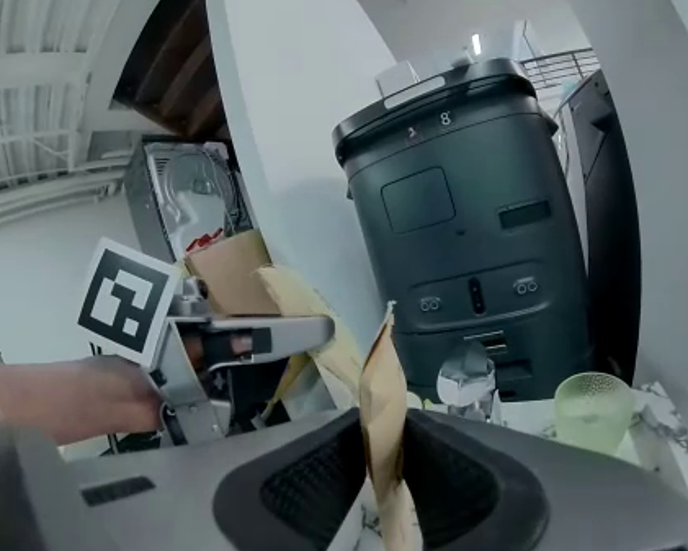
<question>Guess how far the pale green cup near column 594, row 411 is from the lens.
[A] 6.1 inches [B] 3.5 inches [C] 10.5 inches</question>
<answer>A</answer>
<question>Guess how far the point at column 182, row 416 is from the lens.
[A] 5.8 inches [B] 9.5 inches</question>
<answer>A</answer>
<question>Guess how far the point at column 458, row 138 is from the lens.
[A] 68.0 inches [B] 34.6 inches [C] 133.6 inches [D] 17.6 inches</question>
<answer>D</answer>
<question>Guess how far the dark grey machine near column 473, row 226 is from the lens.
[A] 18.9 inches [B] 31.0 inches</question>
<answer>A</answer>
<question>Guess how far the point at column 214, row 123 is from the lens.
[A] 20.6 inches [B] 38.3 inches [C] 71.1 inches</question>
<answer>C</answer>
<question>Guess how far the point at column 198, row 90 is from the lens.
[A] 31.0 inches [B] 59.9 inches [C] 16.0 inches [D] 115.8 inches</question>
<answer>B</answer>
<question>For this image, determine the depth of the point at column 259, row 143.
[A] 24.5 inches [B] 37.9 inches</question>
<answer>A</answer>
